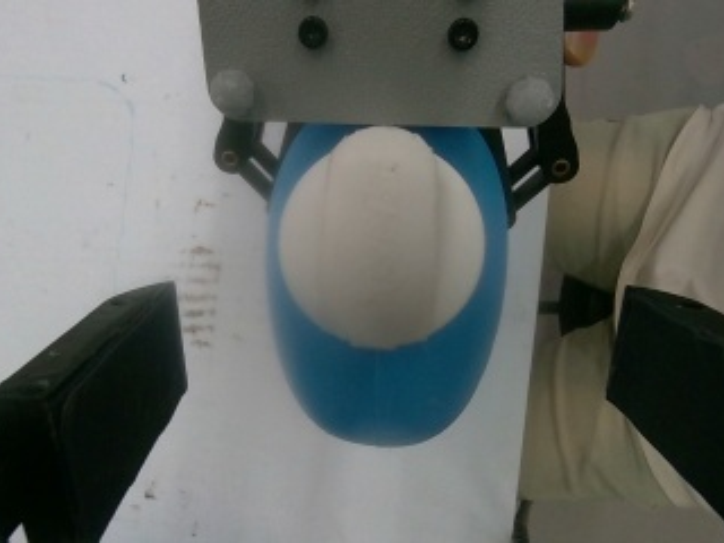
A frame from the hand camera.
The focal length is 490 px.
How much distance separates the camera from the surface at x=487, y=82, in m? It's roughly 0.106 m from the lens.
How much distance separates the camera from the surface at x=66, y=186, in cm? The surface at x=66, y=186 sits about 34.6 cm away.
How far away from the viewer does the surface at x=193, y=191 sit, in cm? I'd estimate 34.3 cm.
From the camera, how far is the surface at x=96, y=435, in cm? 6.8 cm.
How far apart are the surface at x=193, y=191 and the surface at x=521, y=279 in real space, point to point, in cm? It's about 23.6 cm.
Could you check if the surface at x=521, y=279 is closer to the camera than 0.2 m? No
